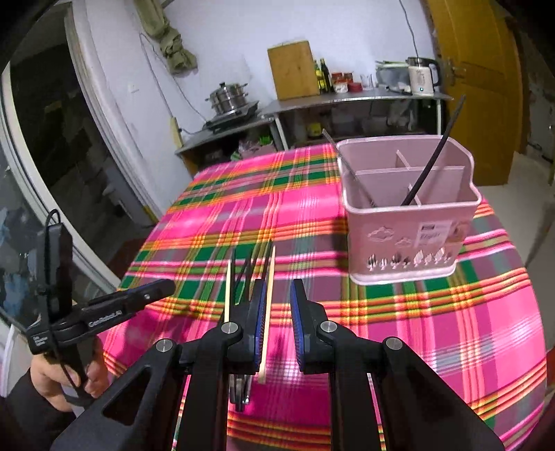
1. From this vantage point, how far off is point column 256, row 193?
46.7cm.
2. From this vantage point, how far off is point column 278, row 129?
116.8cm.
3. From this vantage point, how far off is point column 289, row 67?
118.2cm.
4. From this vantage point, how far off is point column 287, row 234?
34.2cm.
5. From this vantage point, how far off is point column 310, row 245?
31.2cm.
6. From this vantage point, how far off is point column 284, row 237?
34.0cm.
